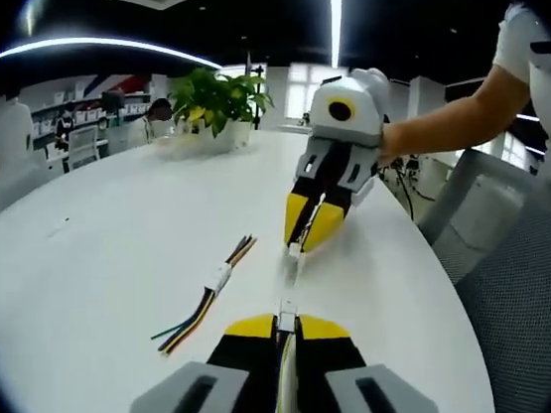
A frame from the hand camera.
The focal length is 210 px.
I'm wondering how far the potted plant seen at [217, 100] is from the small white JST connector seen at [287, 318].
Answer:
678 millimeters.
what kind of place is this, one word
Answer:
Office
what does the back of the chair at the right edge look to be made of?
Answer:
Dark mesh fabric
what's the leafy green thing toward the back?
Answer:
A potted plant
